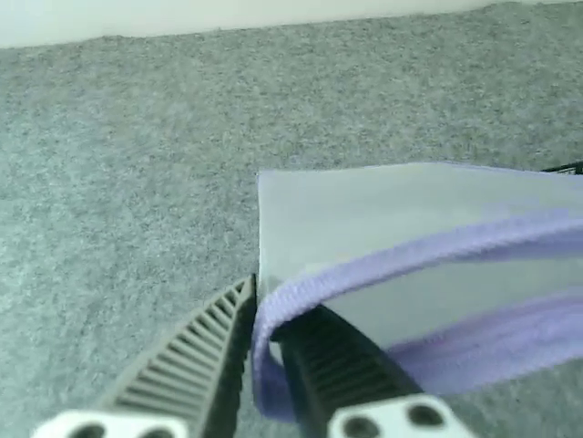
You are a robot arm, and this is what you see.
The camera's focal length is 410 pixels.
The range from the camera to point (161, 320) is 23.8 centimetres.
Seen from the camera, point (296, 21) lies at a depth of 37.0 centimetres.
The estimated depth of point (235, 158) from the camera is 29.2 centimetres.
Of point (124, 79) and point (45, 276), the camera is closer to point (45, 276).
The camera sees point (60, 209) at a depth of 26.7 centimetres.
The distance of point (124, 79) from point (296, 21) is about 15.7 centimetres.
